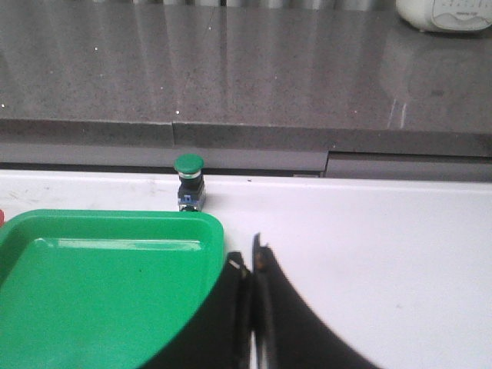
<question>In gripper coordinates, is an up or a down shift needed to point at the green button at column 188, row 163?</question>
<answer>down</answer>
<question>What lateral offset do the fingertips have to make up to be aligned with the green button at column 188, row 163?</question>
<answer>left: 0.076 metres</answer>
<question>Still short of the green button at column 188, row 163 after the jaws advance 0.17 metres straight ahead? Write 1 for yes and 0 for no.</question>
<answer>1</answer>
